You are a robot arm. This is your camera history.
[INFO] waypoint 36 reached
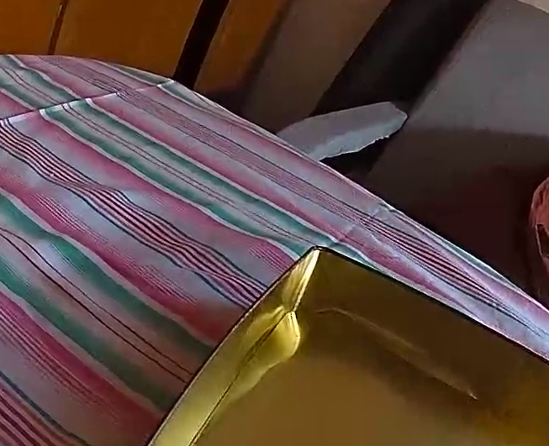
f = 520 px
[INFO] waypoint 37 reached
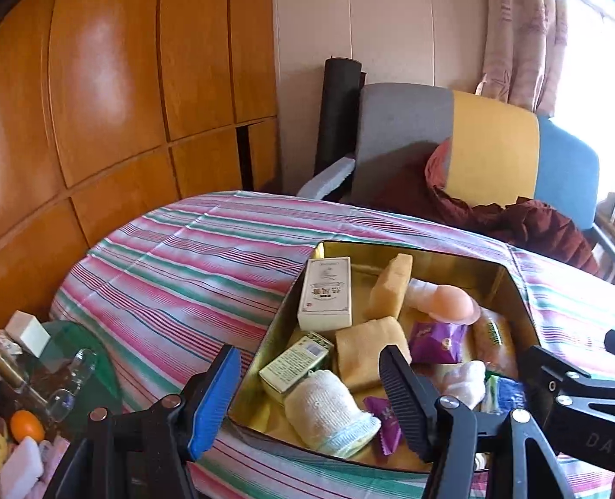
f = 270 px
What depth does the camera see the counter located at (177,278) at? Around 387 millimeters
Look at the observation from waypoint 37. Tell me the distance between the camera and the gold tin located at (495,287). Around 309 millimeters
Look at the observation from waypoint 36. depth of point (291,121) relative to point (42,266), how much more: Around 1141 millimeters
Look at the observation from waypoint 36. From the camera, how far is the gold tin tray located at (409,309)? Around 317 millimeters
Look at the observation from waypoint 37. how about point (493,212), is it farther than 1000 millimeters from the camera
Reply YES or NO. NO
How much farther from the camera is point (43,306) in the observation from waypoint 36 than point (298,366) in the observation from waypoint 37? 59 millimeters
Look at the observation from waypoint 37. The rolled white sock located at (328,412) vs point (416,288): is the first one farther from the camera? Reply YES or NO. NO
